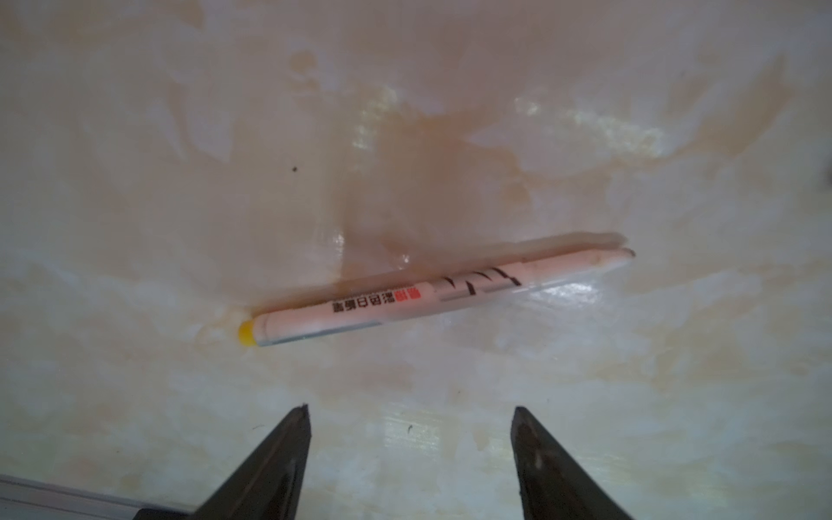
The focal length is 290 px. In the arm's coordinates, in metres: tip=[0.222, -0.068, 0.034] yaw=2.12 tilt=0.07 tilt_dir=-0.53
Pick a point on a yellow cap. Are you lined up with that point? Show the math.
Yellow cap: pixel (247, 329)
Spot straight below the gripper: (414, 357)
Offset right in the picture ≈ -0.063 m
Offset up in the picture ≈ 0.014 m
Picture right, in the arm's axes = (cos(yaw), sin(yaw)) = (cos(2.12), sin(2.12)) = (-0.522, 0.853)
Picture up, in the arm's axes = (-sin(yaw), cos(yaw)) = (-0.853, -0.522)
Move = offset right × picture right + offset up × picture up = -0.063 × (-0.522, 0.853) + 0.014 × (-0.853, -0.522) = (0.021, -0.061) m
Goal = tip + move = (0.222, -0.068) + (0.021, -0.061) = (0.243, -0.129) m
Length of the move = √(0.021² + (-0.061)²) = 0.065 m
Lined up (within 0.02 m)? 0.065 ≥ 0.02, so no
